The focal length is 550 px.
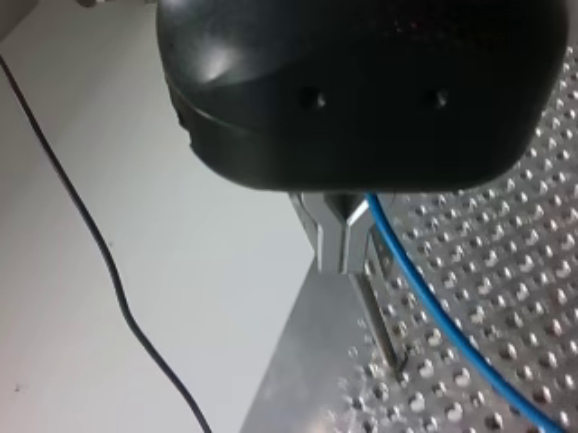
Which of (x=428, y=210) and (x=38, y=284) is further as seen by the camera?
(x=38, y=284)

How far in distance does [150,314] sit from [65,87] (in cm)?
112.7

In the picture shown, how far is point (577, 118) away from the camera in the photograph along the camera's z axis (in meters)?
0.381

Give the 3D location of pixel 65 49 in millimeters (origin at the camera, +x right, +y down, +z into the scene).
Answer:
(-864, -647, 2180)

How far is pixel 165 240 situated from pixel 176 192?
158 millimetres

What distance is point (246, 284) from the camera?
120.4 centimetres

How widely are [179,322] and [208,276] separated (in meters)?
0.119

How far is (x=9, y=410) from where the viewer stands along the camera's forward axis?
1.218m

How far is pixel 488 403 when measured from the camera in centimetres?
28.2

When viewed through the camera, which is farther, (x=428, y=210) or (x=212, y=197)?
(x=212, y=197)

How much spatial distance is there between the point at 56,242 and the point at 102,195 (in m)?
0.175

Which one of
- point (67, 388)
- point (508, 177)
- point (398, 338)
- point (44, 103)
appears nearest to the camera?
point (398, 338)

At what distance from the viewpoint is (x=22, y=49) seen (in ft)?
7.557

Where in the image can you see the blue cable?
[441,320]

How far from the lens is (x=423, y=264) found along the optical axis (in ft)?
1.131

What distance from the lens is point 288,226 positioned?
126.8 cm

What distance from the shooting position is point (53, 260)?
1.473 metres

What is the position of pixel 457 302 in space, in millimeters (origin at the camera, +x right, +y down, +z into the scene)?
(100, 51, 322)
